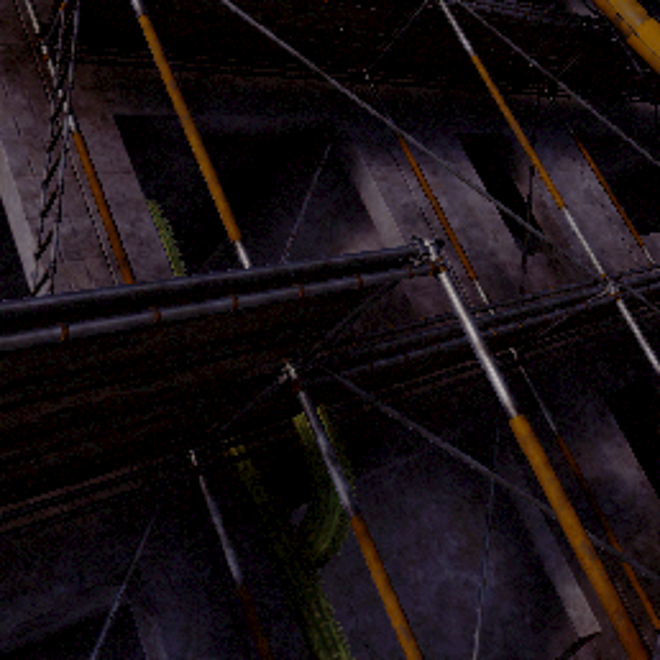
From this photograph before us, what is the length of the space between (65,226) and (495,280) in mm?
5036

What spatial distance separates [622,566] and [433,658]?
3207 millimetres

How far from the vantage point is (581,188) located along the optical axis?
39.8 ft

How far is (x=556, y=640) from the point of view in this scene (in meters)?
9.18

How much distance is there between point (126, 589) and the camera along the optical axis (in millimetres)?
6464

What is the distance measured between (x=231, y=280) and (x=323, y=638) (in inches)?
158

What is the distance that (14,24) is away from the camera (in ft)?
25.8

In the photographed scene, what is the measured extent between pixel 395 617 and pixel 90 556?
7.44ft

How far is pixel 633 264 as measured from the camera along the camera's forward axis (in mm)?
11852

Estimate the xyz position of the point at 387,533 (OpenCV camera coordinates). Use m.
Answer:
(0.84, 2.47, 11.01)

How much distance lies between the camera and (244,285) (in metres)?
3.80

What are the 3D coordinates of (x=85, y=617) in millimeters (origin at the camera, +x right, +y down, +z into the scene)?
(-3185, 3750, 12613)

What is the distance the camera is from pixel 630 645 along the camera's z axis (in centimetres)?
381

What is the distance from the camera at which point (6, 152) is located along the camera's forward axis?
7.20 meters

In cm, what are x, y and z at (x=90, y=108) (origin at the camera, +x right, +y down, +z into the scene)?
(-220, -216, 787)

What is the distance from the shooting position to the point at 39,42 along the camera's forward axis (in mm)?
7611
